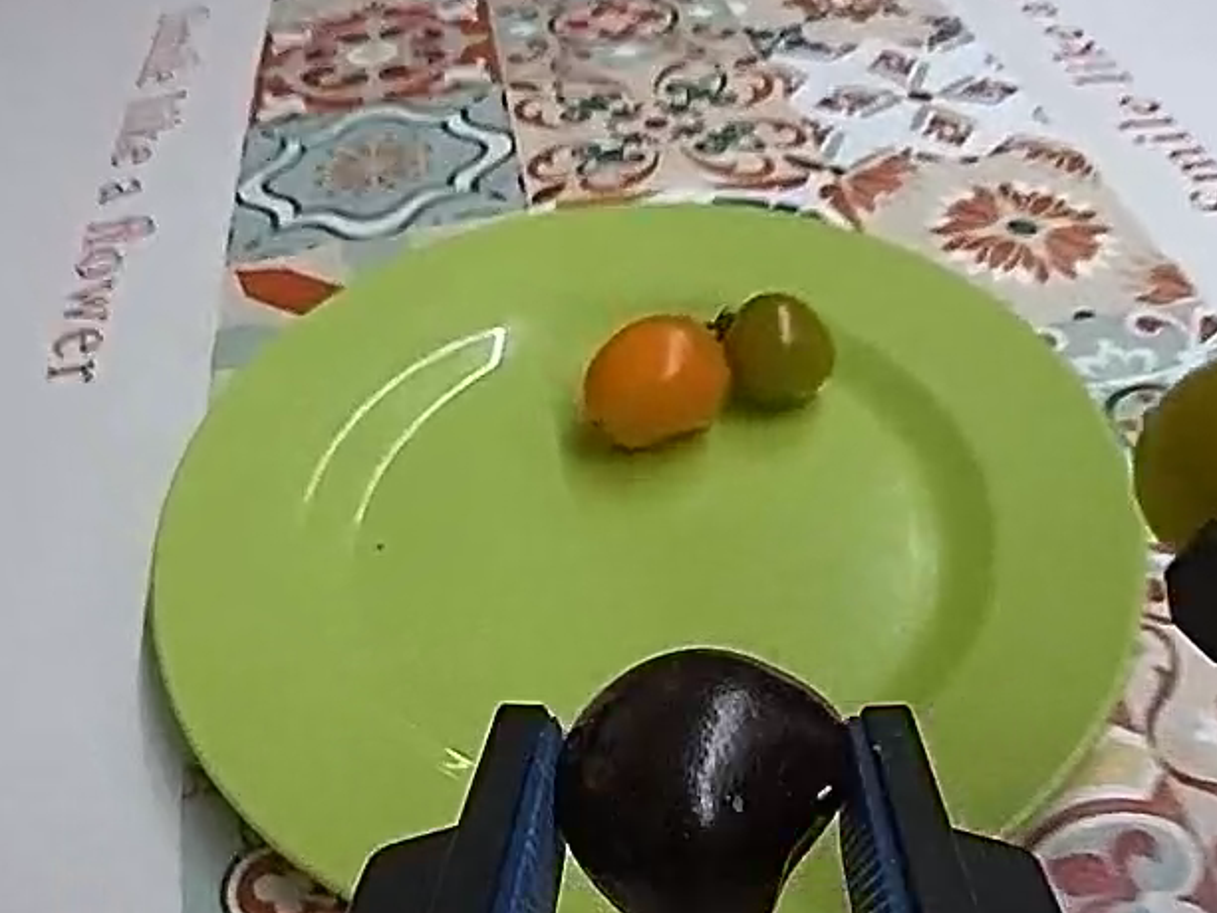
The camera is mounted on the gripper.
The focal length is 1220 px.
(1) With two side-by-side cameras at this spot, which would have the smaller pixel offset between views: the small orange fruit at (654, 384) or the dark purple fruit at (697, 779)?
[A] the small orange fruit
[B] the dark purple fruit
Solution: A
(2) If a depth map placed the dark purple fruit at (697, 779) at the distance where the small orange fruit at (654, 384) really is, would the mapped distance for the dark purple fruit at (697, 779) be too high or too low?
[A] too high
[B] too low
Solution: A
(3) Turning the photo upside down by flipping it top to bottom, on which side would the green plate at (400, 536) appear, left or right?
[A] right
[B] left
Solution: B
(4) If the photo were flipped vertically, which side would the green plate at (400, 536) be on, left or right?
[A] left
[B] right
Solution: A
